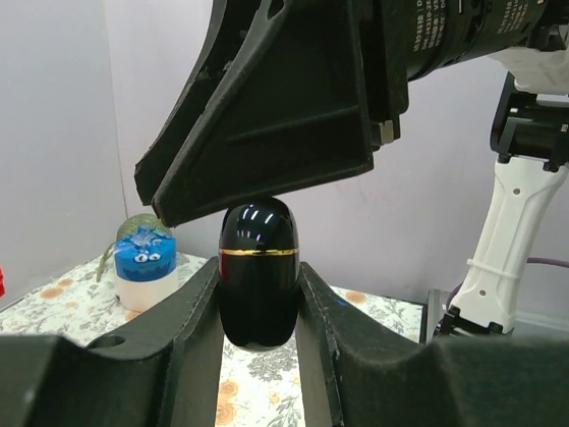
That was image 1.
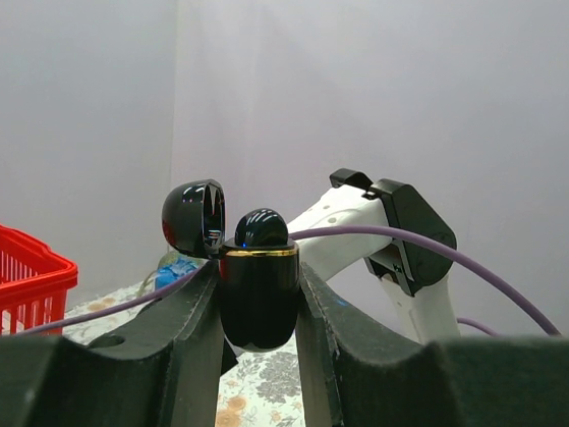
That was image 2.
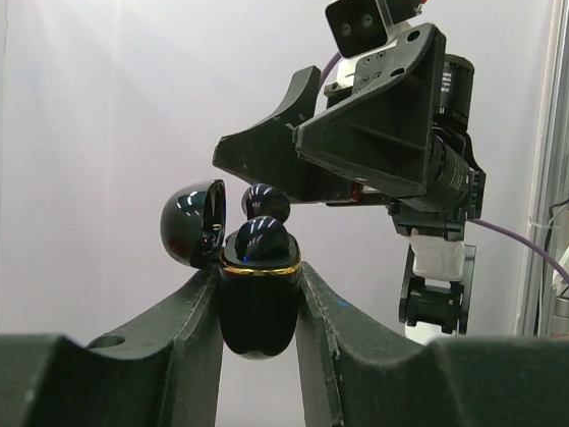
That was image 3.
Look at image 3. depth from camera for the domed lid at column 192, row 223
I'd estimate 102 mm.
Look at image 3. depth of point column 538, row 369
34 mm, roughly.
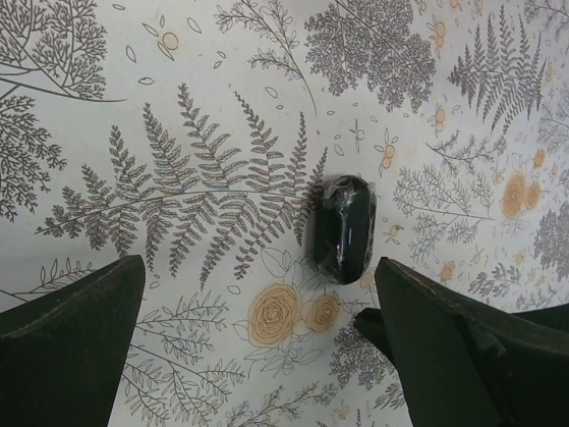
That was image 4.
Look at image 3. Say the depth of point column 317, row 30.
Estimated at 728 mm.
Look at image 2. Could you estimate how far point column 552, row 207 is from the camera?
It's about 722 mm away.
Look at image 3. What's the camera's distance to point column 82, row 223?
I'd say 785 mm.
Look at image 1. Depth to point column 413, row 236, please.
It's 781 mm away.
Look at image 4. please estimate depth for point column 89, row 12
Around 156 mm.
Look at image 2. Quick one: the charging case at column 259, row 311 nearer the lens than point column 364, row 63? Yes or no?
yes
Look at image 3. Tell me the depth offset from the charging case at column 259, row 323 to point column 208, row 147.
647 mm more distance.
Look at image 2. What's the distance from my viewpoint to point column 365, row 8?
803 mm.
